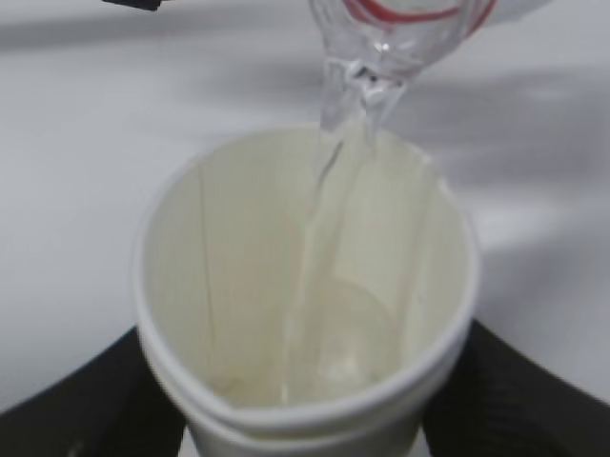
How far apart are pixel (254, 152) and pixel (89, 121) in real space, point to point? 25.0 cm
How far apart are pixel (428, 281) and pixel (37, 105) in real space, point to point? 32.8 cm
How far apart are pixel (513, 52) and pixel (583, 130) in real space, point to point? 10.0 cm
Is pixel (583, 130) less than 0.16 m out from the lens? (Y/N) N
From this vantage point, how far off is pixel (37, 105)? 33.4 cm
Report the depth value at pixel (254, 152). 11.3 cm
